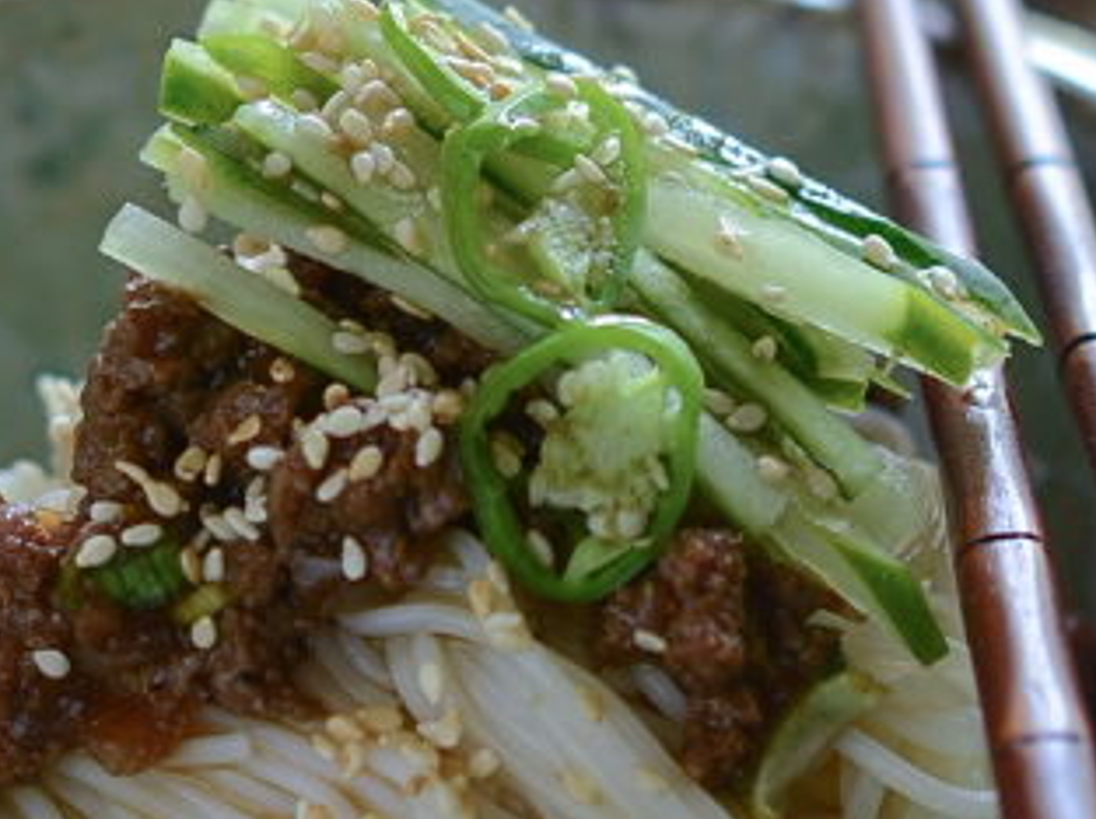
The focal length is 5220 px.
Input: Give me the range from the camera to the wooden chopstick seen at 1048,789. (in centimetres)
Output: ~38.9 centimetres
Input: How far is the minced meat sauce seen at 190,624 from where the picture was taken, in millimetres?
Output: ~446 millimetres
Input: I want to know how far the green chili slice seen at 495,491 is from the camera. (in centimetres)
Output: ~43.6 centimetres
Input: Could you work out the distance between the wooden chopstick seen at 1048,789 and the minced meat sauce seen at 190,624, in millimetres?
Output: ~87 millimetres
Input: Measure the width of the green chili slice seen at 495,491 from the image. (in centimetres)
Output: ~2.0 centimetres
